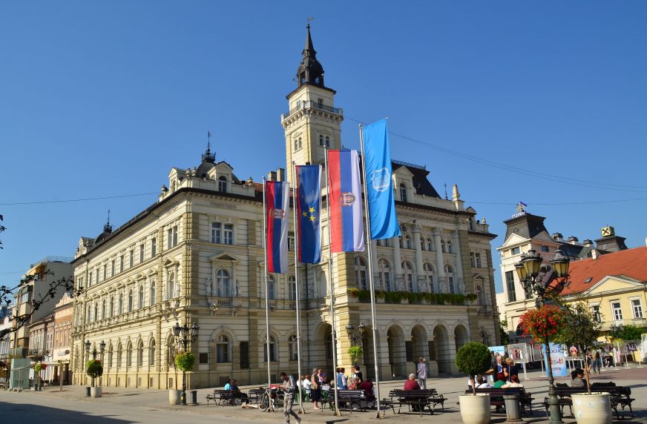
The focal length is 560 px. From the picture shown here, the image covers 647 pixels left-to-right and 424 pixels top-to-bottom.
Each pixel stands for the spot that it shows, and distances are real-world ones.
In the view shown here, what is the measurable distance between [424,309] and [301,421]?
92.2 ft

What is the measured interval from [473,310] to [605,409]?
123ft

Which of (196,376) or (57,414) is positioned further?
(196,376)

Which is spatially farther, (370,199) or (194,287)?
(194,287)

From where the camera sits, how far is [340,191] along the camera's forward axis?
25.9 metres

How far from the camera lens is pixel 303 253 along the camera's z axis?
91.4 feet

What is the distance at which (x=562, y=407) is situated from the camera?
65.7ft

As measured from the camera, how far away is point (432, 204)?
53.4 m

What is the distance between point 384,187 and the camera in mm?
24330

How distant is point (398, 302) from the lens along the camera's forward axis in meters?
46.6

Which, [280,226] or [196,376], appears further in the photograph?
[196,376]

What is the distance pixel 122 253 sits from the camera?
2208 inches

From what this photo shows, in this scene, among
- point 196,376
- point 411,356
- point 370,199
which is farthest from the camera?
point 411,356

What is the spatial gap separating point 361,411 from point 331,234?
7866 millimetres

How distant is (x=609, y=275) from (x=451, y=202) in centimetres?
2226

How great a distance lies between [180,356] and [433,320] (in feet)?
78.2

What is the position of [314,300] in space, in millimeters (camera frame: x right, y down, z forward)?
(-792, 7535, 47474)

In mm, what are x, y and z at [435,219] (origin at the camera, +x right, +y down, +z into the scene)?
(10534, 735, 52924)

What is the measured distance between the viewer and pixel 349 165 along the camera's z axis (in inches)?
1017

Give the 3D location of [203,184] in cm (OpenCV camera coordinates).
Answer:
(-972, -220, 4520)

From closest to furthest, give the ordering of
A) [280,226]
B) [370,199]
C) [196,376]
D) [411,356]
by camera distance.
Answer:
[370,199] → [280,226] → [196,376] → [411,356]

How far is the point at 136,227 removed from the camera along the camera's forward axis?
53.2 m

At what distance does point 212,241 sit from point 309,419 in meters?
24.3
